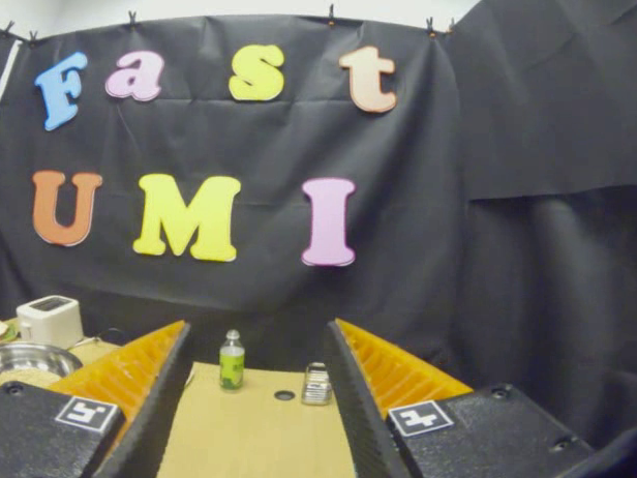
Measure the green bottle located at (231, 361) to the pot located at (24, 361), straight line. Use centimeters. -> Approx. 56.1 cm.
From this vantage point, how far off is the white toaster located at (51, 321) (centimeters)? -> Approx. 70.0 cm.
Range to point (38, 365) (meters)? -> Approx. 0.565 m.
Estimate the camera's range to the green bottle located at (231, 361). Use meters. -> Approx. 0.755 m.
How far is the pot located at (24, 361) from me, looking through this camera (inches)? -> Approx. 21.6 in.
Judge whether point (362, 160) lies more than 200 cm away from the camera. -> No.
